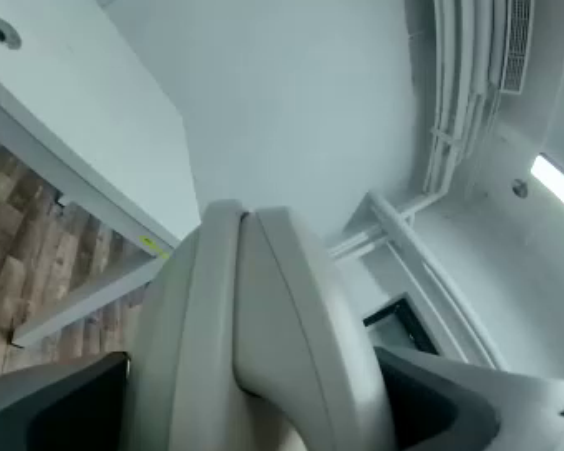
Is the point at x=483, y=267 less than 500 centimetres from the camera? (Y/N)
Y.
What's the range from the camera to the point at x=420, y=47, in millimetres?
1732 millimetres.
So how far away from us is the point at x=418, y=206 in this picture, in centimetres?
272.2 centimetres.
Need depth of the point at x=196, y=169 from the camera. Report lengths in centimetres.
185.2 centimetres.
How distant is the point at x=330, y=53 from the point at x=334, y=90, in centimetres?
28.4 centimetres.
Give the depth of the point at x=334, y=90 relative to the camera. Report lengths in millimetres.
1788 millimetres.
